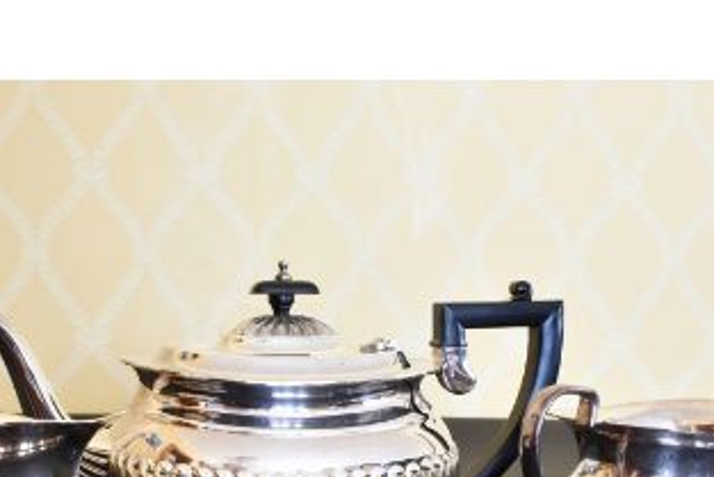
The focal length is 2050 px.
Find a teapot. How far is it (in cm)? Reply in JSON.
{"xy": [290, 437], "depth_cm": 86.7}
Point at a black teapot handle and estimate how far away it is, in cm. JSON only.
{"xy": [464, 382], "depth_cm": 90.8}
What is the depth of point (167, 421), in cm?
88.7
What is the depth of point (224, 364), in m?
0.88
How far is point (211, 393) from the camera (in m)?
0.88
